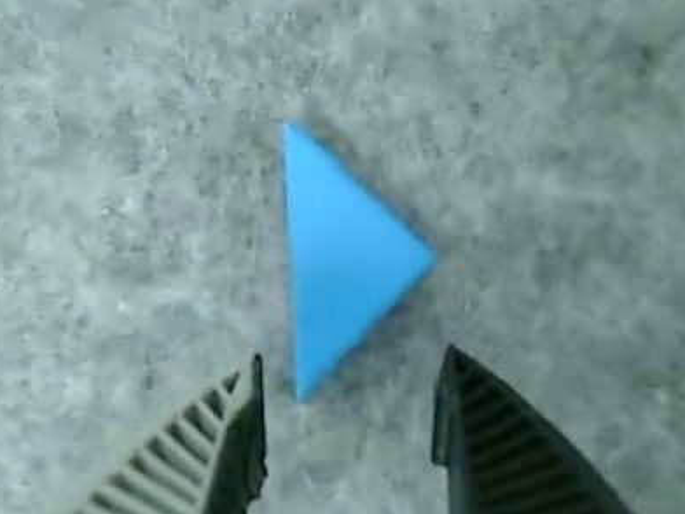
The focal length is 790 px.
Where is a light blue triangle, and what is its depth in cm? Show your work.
Position in the image: (343, 257)
Opposite edges: (290, 260), (433, 253)
Apparent span = sqrt((433 - 290)^2 + (260 - 253)^2) = 143 px
Physical span ≈ 2.3 cm
Depth = focal length * physical span / apparent span = 790 * 2.3 / 143 = 12.7 cm
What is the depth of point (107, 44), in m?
0.134
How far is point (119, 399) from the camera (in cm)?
13.7
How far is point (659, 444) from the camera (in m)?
0.137
